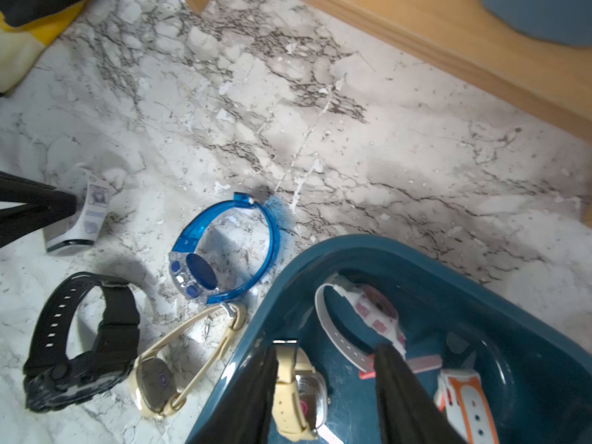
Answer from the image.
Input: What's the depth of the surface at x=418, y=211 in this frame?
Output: 173 millimetres
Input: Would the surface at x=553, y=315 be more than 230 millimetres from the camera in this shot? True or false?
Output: False
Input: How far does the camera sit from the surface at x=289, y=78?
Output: 211 millimetres
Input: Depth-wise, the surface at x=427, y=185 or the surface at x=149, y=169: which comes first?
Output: The surface at x=427, y=185
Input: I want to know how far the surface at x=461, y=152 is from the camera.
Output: 171 millimetres
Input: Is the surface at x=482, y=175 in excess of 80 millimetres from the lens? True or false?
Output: True
